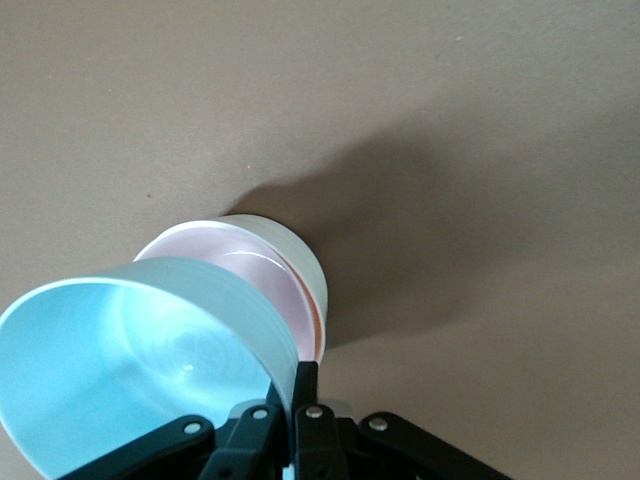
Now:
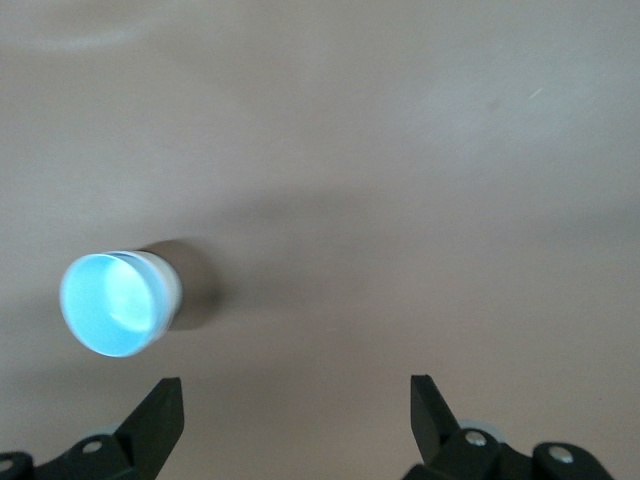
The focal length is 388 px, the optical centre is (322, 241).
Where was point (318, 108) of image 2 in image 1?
out of view
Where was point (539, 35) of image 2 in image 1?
out of view
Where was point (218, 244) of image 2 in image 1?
[391, 149]
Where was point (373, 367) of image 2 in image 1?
out of view
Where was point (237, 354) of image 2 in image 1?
[484, 372]
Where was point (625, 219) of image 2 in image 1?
out of view
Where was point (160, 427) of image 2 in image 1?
on the gripper
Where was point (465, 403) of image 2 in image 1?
out of view
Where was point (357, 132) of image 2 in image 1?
out of view
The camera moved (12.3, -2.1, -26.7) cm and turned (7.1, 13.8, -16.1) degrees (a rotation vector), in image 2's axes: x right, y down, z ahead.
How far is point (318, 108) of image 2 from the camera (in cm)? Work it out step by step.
Match in image 1: out of view, so can't triangulate
Depth ≈ 42.7 cm
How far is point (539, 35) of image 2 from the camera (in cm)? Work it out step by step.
Match in image 1: out of view, so can't triangulate
Depth ≈ 38.3 cm
